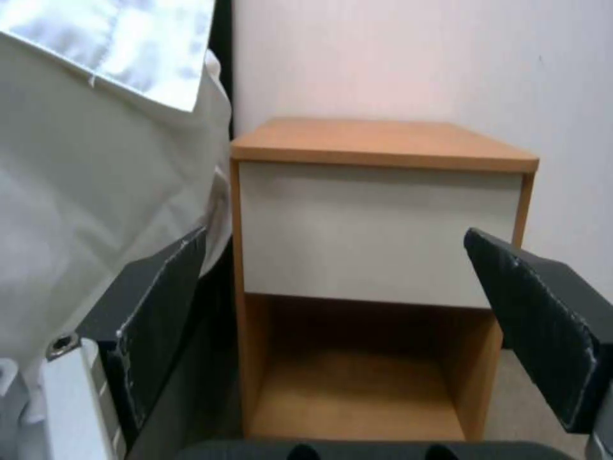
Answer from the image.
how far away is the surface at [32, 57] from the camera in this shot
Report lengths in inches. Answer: 5.1 in.
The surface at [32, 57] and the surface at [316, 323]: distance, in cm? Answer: 66.4 cm.
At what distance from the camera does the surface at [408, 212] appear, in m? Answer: 0.395 m.
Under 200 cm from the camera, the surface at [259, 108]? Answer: Yes.
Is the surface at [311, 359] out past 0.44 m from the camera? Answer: Yes.
